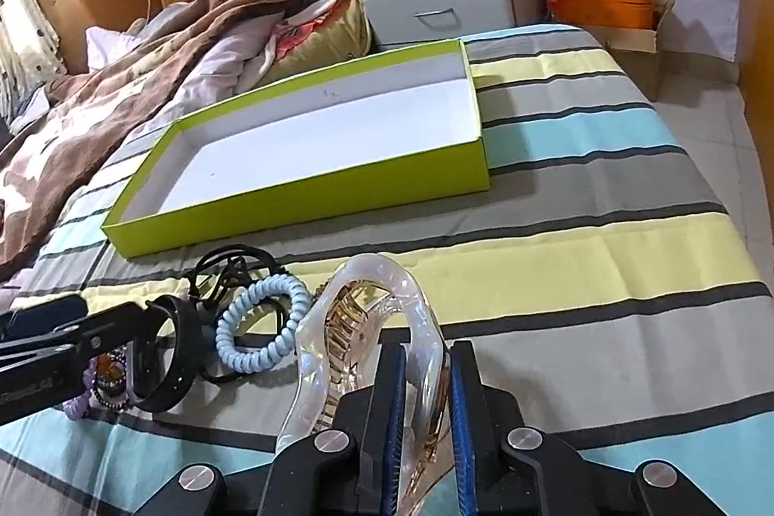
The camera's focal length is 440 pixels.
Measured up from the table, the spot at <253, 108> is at 1.9 centimetres.
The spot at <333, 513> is 8.6 centimetres above the table.
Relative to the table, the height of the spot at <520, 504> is 7.9 centimetres.
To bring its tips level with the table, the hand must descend 3.9 centimetres.
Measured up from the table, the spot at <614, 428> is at 0.0 centimetres.
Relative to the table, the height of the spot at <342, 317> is 5.4 centimetres.
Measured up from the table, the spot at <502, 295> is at 0.0 centimetres.
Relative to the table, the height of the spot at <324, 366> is 5.3 centimetres.
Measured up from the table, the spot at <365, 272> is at 5.7 centimetres.
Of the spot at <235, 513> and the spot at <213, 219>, the spot at <235, 513> is higher.
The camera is 15.5 centimetres above the table.
